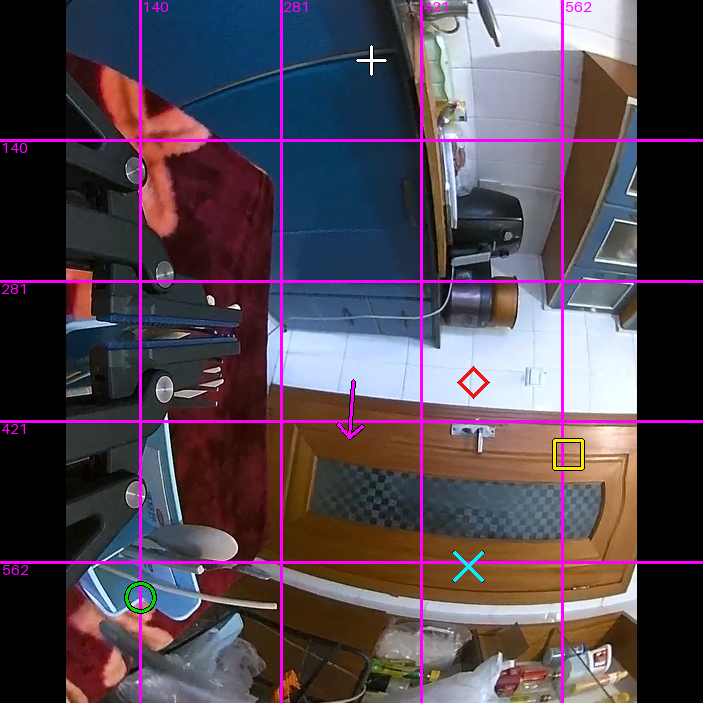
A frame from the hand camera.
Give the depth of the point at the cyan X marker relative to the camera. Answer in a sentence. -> The point at the cyan X marker sits about 44.0 in away.
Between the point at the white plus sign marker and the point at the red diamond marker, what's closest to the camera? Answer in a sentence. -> The nearer one is the point at the white plus sign marker.
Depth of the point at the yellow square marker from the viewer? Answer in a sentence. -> That's 43.6 in.
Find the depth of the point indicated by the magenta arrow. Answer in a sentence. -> It's roughly 54.1 in from the lens.
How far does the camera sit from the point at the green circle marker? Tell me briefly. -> Depth: 5.8 in.
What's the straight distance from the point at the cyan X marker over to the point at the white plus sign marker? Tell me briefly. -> About 62.8 in apart.
